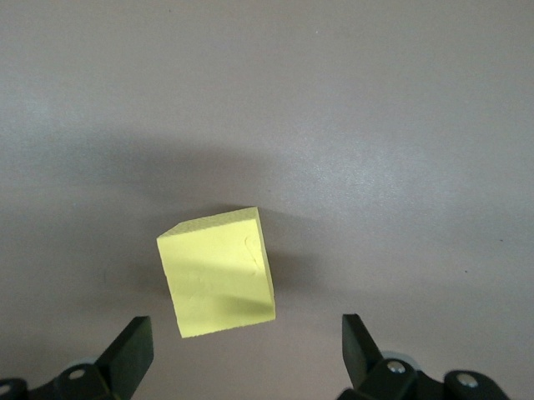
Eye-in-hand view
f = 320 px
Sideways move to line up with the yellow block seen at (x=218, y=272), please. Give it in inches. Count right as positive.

-0.7

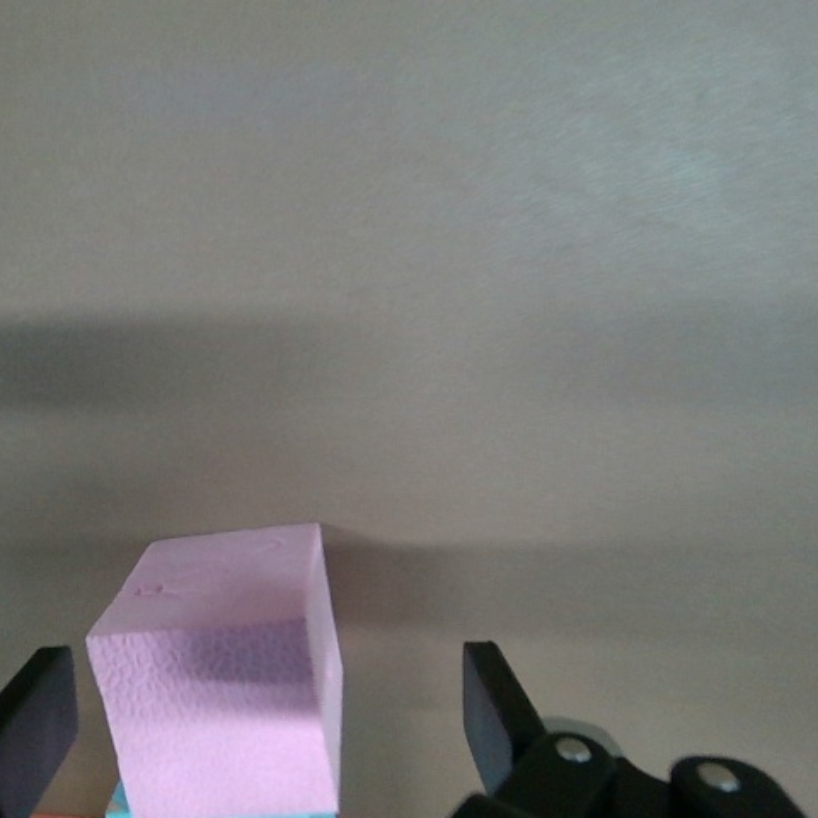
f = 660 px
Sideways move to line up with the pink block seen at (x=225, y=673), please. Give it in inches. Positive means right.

-0.5

